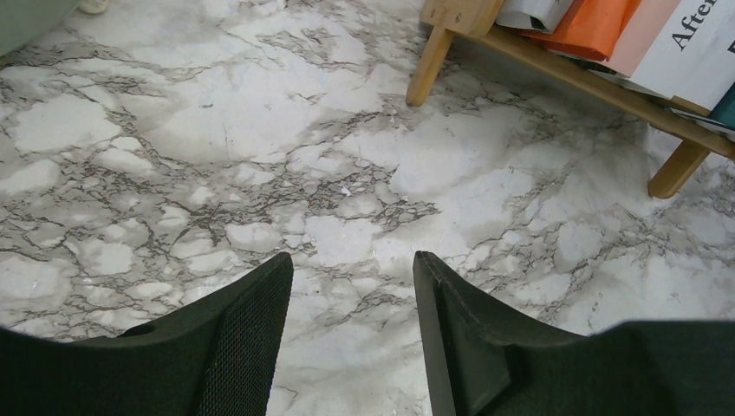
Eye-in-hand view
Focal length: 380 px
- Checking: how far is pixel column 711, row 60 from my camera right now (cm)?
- 27.0 centimetres
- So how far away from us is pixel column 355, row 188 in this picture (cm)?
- 32.1 centimetres
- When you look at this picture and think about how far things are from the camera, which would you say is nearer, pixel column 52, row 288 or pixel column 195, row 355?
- pixel column 195, row 355
